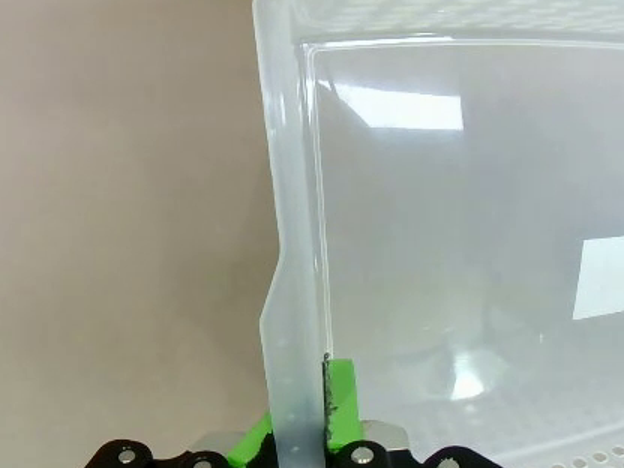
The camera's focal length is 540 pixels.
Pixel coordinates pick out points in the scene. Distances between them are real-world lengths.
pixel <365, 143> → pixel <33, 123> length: 5.3 inches
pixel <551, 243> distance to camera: 7.9 inches
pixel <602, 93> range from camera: 7.2 inches
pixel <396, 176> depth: 7.5 inches
